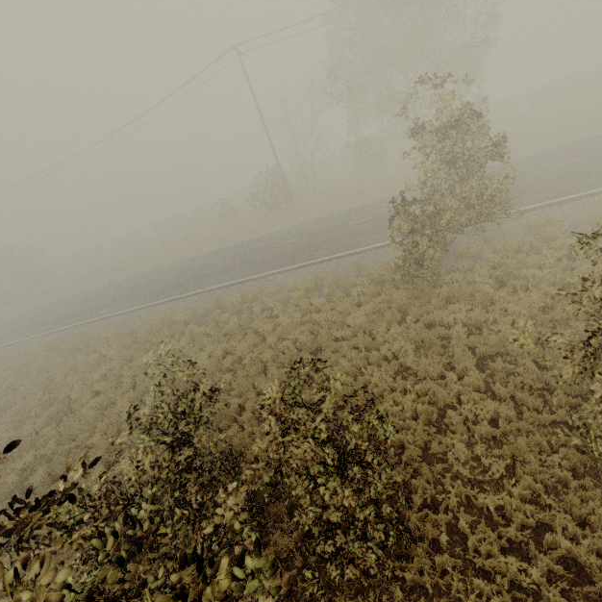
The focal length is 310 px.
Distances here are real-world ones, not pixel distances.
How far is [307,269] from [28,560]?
14915 mm

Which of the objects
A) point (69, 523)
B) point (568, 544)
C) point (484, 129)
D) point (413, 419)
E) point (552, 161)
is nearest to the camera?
point (69, 523)

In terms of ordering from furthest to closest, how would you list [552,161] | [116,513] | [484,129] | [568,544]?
[552,161], [484,129], [568,544], [116,513]

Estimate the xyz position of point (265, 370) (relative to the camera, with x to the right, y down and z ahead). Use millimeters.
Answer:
(-1208, 2397, 10586)

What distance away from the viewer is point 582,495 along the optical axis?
5.11m

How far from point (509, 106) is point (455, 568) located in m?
33.6

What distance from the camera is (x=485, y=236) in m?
12.7

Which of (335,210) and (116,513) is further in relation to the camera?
(335,210)

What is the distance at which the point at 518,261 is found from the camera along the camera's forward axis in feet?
35.0

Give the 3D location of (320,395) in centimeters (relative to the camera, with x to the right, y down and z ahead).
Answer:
(31, 148, 481)

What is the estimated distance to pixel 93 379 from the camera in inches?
553

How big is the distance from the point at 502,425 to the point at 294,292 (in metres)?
8.96

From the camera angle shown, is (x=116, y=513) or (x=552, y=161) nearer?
(x=116, y=513)

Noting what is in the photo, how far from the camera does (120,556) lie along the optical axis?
2274 mm

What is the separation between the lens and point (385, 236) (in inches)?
617

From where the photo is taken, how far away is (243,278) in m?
17.9

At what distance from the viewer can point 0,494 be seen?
32.6 ft

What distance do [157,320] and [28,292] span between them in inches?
1361

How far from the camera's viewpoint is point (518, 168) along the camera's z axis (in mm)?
16403

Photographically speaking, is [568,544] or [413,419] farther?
[413,419]

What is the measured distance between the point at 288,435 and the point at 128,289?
2363 cm

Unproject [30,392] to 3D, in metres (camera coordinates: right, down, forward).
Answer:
(-13.81, 4.68, 15.77)
